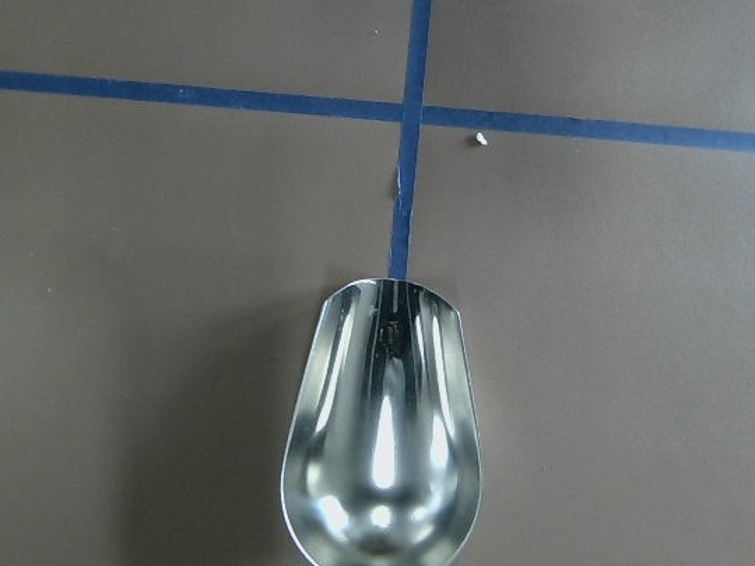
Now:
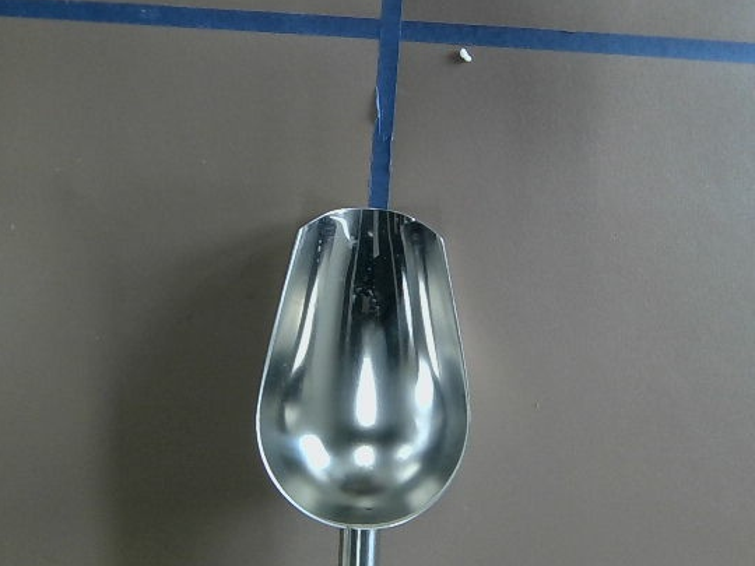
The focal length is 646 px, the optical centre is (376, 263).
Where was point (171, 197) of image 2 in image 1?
[202, 265]
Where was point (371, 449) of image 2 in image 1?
[387, 509]
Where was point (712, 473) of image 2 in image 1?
[710, 536]
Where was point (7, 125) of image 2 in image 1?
[49, 193]
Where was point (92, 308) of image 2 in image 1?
[123, 368]
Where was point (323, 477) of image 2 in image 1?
[341, 536]
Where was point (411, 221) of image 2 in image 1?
[428, 292]
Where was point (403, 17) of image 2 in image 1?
[424, 102]
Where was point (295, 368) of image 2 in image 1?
[317, 431]
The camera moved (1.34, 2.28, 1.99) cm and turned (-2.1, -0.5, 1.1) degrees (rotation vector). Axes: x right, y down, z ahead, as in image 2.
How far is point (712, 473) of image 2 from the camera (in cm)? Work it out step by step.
In image 1: (710, 536)
Lens distortion: small
With the camera's turn undone = (710, 536) rotated by (2.1, 0.5, -1.1) degrees = (717, 503)
Parallax in y = 503 - 473 = 30 px
Pixels from centre = 503 - 263 = 240 px
Depth = (focal length * move down - pixels from centre * move ahead) / parallax = (646 * 2.28 - 240 * 1.99) / 30 = (1472.88 - 477.6) / 30 = 995.28 / 30 = 33.2 cm
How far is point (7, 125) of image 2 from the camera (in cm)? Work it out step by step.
In image 1: (49, 193)
Lens distortion: small
With the camera's turn undone = (49, 193) rotated by (2.1, 0.5, -1.1) degrees = (53, 176)
Parallax in y = 176 - 125 = 51 px
Pixels from centre = 176 - 263 = -87 px
Depth = (focal length * move down - pixels from centre * move ahead) / parallax = (646 * 2.28 - (-87) * 1.99) / 51 = (1472.88 - (-173.13)) / 51 = 1646.01 / 51 = 32.3 cm
